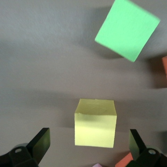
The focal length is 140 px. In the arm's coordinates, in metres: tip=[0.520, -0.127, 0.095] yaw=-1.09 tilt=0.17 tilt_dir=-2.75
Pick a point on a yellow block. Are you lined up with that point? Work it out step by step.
Yellow block: at (96, 122)
Going straight down, the gripper lands at: (91, 118)
Gap right in the picture ≈ 0.006 m
Gap up in the picture ≈ -0.005 m
Picture right, in the arm's axes = (cos(yaw), sin(yaw)) = (cos(-1.09), sin(-1.09)) = (0.462, -0.887)
Picture up, in the arm's axes = (-sin(yaw), cos(yaw)) = (0.887, 0.462)
Move = gap right * picture right + gap up * picture up = 0.006 * (0.462, -0.887) + (-0.005) * (0.887, 0.462) = (-0.002, -0.008) m
Target = tip + move = (0.520, -0.127) + (-0.002, -0.008) = (0.518, -0.135) m
Distance to move = sqrt((-0.002)^2 + (-0.008)^2) = 0.008 m
Lined up (within 0.02 m)? 0.008 < 0.02, so yes
